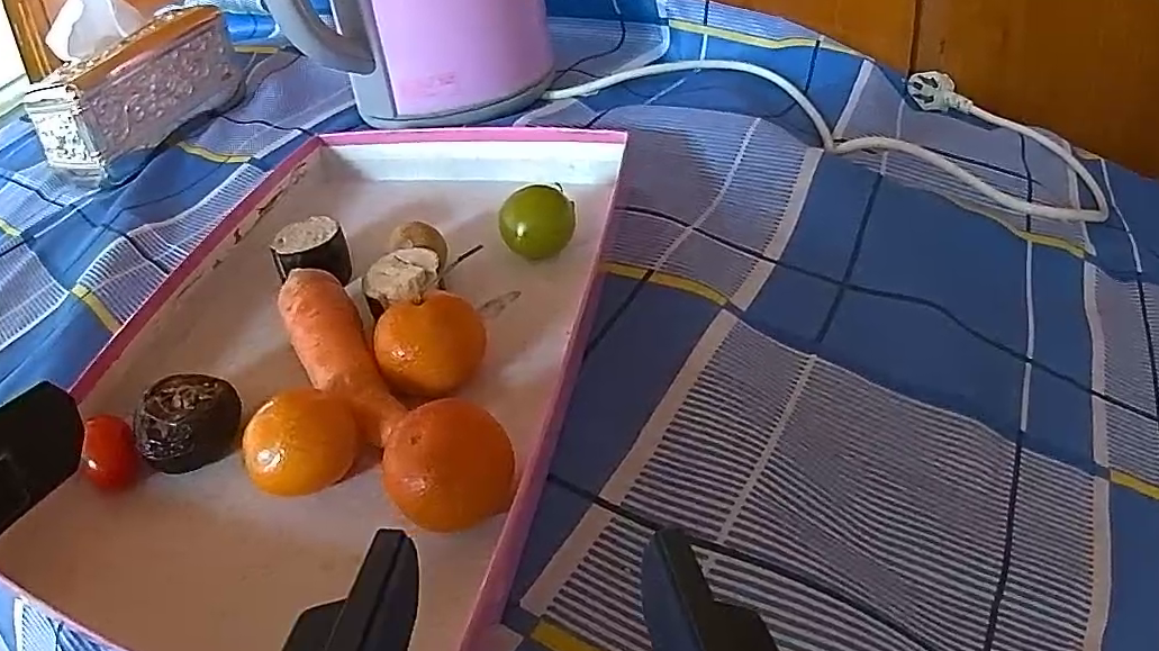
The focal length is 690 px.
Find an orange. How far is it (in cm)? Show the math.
Position in the image: (445, 462)
Edge pixels: (387, 494), (508, 436)
Apparent size = sqrt((508 - 387)**2 + (494 - 436)**2) = 134 px
True size ~ 3.8 cm
Depth = focal length * true size / apparent size = 690 * 3.8 / 134 = 19.6 cm
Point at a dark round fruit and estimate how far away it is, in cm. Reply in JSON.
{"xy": [190, 417], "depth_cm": 22.5}
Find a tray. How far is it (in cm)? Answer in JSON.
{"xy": [190, 573], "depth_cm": 20.1}
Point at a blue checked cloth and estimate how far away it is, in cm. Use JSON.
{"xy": [1039, 493], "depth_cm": 19.9}
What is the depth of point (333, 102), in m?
0.492
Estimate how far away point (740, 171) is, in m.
0.346
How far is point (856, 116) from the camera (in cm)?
39.2
